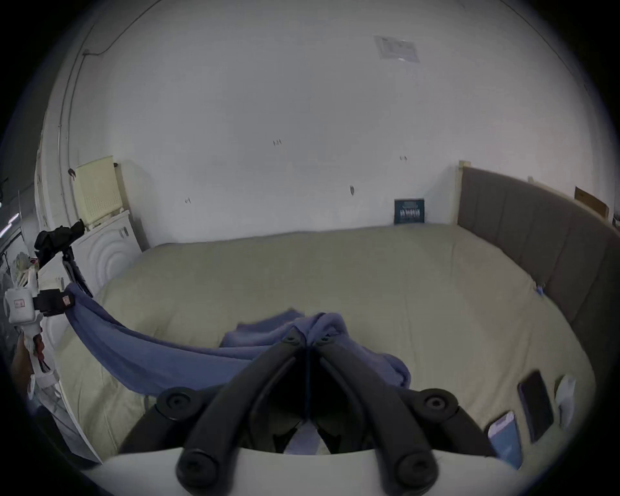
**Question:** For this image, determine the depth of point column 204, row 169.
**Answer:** Roughly 859 mm

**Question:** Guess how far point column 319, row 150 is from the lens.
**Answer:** Roughly 789 mm

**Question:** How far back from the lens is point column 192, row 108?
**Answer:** Roughly 689 mm

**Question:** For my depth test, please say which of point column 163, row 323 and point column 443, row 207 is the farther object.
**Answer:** Point column 443, row 207

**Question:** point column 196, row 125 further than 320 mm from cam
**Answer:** Yes

